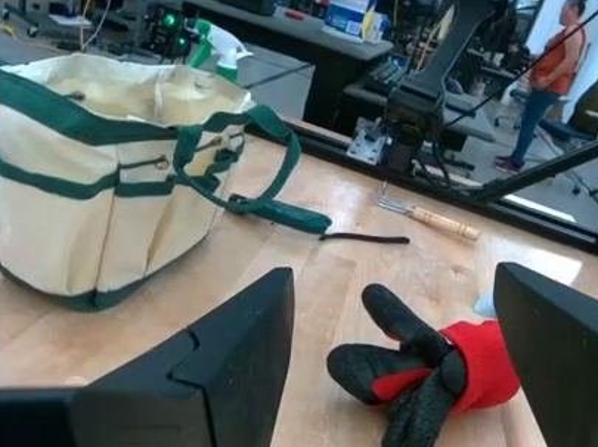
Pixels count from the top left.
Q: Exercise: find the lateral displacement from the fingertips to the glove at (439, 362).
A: 4.9 centimeters right, roughly.
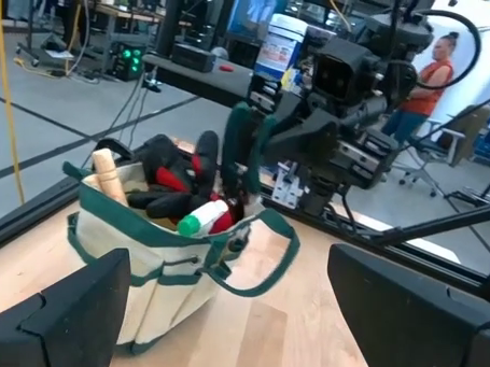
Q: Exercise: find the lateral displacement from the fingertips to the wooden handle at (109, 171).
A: 8.4 centimeters left, roughly.
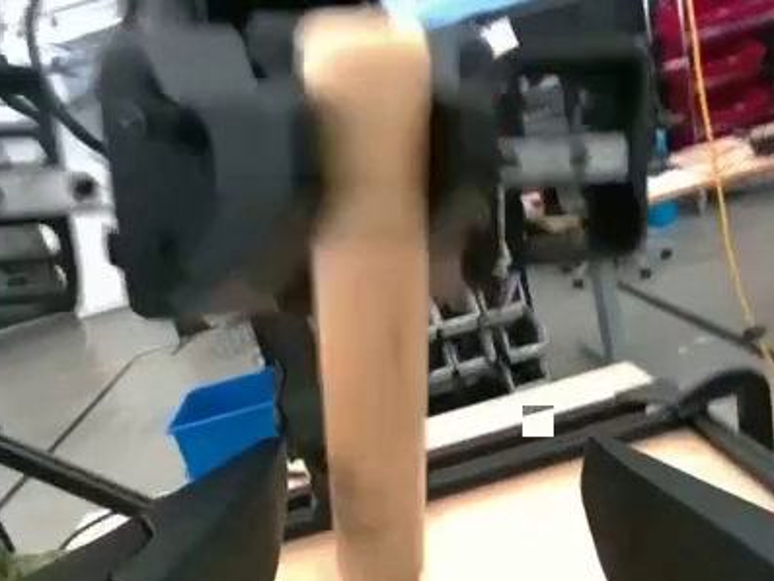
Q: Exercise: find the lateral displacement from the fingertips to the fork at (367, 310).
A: 1.1 centimeters left, roughly.
